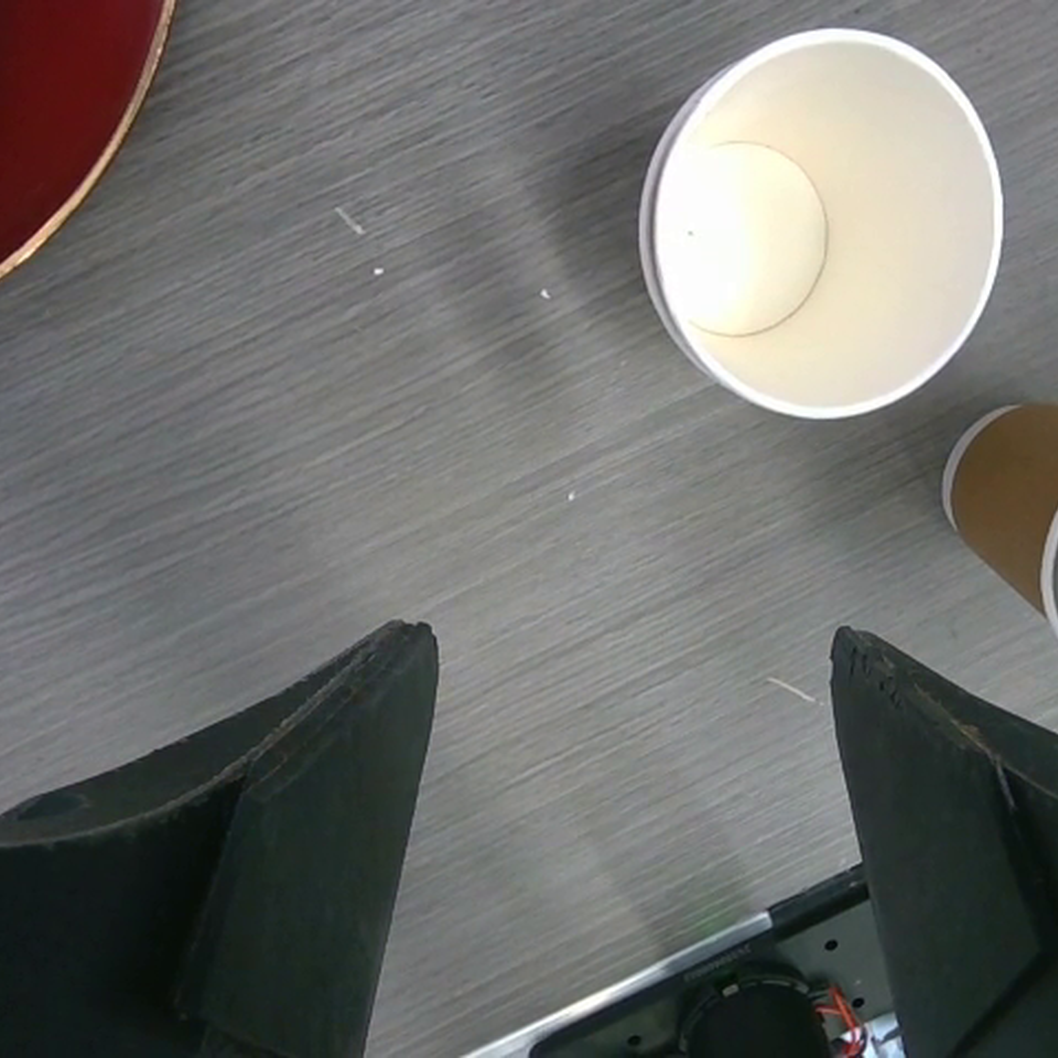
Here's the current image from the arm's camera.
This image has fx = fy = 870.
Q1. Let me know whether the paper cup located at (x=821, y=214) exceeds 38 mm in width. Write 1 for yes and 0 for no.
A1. 1

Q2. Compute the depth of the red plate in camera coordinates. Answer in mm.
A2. approximately 248 mm

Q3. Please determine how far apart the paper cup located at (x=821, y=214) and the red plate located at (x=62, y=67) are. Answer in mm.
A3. approximately 232 mm

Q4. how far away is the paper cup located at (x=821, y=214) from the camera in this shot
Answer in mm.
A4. approximately 287 mm

